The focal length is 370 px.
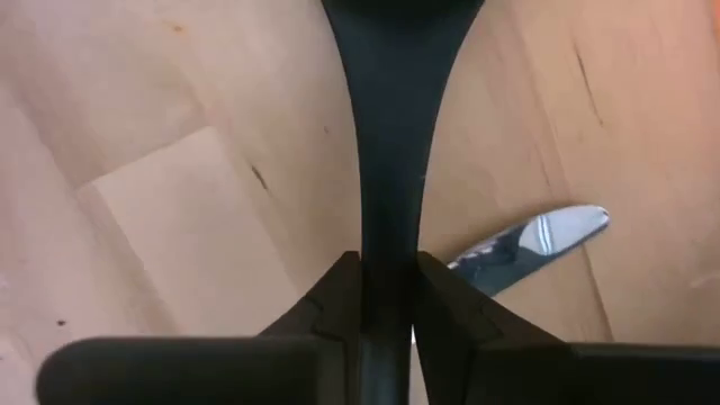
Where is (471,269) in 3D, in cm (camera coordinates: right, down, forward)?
(3.6, 2.0, 11.2)

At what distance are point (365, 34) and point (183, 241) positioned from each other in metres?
0.079

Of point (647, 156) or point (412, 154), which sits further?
point (647, 156)

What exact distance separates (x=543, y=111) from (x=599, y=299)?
67 millimetres

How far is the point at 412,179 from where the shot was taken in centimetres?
8.7

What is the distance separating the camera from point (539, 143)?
10.8 cm

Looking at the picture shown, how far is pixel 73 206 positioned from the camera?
0.347 feet

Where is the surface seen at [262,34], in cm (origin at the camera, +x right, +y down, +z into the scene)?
(-2.6, -4.6, 9.8)

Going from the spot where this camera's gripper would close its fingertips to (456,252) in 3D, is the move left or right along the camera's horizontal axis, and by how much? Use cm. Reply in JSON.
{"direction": "right", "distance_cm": 2.1}

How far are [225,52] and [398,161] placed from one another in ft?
0.187

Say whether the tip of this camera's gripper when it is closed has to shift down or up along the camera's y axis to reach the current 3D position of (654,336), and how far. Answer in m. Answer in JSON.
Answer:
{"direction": "down", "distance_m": 0.028}

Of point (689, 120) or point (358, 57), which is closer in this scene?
point (358, 57)

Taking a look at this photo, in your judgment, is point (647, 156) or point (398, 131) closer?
point (398, 131)

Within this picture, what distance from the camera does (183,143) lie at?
103mm

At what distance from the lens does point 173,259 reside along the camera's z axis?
111mm

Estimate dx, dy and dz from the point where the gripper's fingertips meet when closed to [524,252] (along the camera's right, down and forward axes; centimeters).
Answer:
(4.1, -0.4, 0.3)

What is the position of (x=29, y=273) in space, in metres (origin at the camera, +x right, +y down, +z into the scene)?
(-0.100, 0.021, 0.110)

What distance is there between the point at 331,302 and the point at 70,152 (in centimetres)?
8.9

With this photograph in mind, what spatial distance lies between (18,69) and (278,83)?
0.069m

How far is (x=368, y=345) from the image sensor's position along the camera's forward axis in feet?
0.308

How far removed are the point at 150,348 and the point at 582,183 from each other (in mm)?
120

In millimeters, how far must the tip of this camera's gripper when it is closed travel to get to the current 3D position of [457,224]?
24

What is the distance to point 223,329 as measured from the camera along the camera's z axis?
0.117 meters

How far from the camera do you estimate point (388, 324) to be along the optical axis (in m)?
0.093

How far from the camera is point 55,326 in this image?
0.374ft
